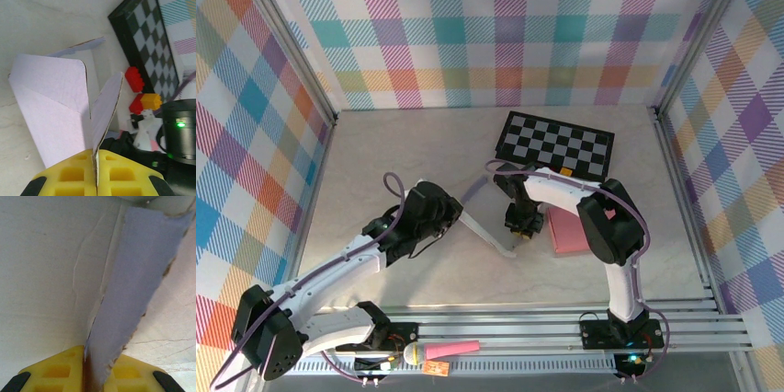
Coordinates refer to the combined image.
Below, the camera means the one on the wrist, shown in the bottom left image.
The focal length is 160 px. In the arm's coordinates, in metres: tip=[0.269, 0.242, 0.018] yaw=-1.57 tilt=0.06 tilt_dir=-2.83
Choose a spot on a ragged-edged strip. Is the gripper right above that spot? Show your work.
Ragged-edged strip: pixel (139, 265)
Spot straight below the gripper: (91, 345)
Offset right in the image ≈ 0.016 m
Offset up in the image ≈ 0.058 m
Image right, in the arm's axes = (cos(yaw), sin(yaw)) = (cos(-1.57), sin(-1.57)) = (0.001, -1.000)
Image up, in the arm's axes = (-sin(yaw), cos(yaw)) = (1.000, 0.001)
Move = offset right × image right + offset up × image up = 0.016 × (0.001, -1.000) + 0.058 × (1.000, 0.001) = (0.058, -0.016) m
Target = tip + move = (0.269, 0.242) + (0.058, -0.016) = (0.327, 0.226) m
Length of the move = √(0.058² + (-0.016)²) = 0.060 m
Lined up (within 0.02 m)? 0.060 ≥ 0.02, so no
